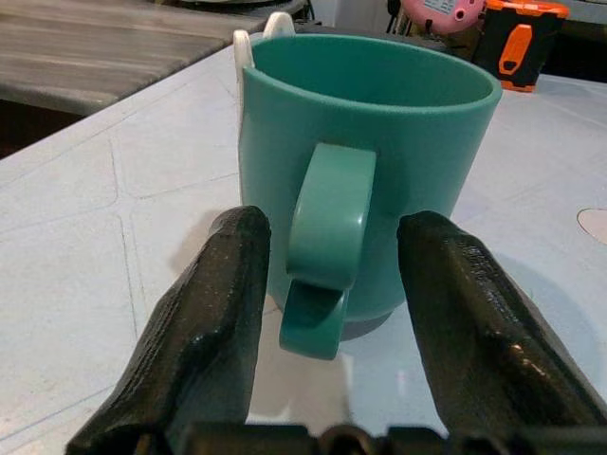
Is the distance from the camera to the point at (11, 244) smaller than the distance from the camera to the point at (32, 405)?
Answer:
no
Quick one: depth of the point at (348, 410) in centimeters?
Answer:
roughly 12.7 centimetres
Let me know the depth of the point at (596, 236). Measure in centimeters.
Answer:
roughly 23.1 centimetres
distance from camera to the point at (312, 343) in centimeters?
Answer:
roughly 8.8 centimetres
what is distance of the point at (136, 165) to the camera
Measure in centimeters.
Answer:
roughly 24.8 centimetres
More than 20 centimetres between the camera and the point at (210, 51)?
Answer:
yes
